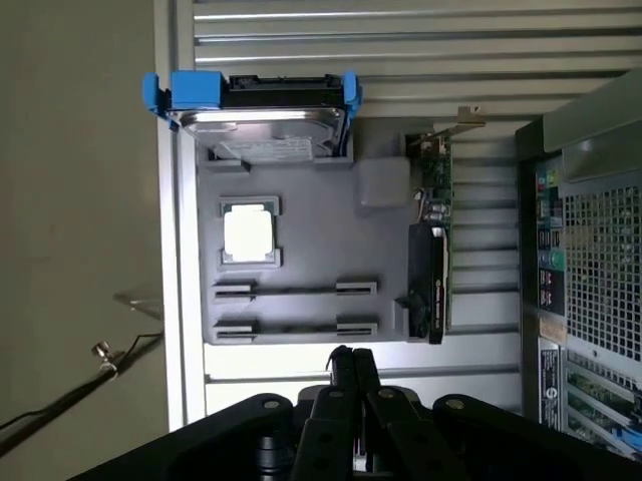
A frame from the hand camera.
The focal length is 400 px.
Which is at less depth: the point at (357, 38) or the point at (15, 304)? point at (357, 38)
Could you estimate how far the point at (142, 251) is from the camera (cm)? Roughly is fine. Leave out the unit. 123
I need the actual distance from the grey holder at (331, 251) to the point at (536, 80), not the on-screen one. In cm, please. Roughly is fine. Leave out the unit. 25
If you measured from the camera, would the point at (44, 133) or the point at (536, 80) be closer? point at (536, 80)
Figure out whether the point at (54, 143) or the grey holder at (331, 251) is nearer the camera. grey holder at (331, 251)
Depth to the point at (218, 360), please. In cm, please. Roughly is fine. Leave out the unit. 37
